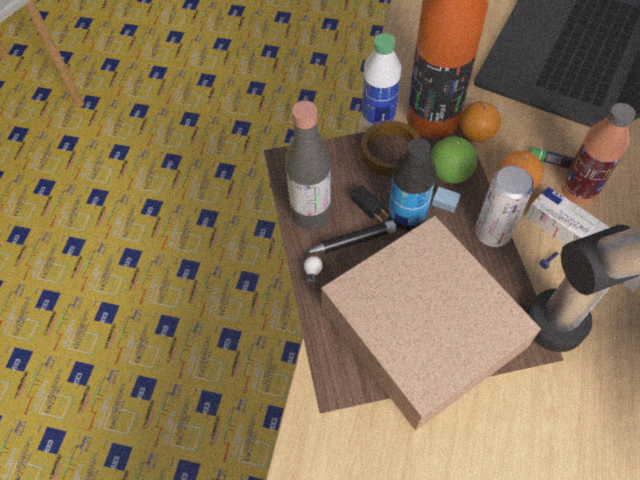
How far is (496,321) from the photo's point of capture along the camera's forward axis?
0.815 meters

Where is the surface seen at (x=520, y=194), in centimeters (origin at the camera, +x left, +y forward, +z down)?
(-25.7, 83.2, -5.8)

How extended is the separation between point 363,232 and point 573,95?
44.2 cm

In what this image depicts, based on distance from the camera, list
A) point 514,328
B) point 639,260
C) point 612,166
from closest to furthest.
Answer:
1. point 639,260
2. point 514,328
3. point 612,166

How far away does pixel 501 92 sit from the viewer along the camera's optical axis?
108.4 centimetres

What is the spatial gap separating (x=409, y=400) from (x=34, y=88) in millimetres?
1952

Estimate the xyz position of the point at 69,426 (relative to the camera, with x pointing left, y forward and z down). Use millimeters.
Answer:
(634, 1641, 472)

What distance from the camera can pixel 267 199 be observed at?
1974 millimetres

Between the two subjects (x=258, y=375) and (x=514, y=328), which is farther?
(x=258, y=375)

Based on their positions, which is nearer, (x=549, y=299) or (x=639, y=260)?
(x=639, y=260)

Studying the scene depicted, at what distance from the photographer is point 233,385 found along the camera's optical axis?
1.685m

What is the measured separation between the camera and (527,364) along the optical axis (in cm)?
85.7

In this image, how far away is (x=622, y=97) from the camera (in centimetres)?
105.9

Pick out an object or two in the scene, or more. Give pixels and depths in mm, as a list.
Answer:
- bottle (308, 170): 844 mm
- can (504, 205): 851 mm

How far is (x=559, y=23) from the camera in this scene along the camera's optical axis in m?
1.159

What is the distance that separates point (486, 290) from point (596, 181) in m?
0.252

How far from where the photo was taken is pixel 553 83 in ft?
3.566

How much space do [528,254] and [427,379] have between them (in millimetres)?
278
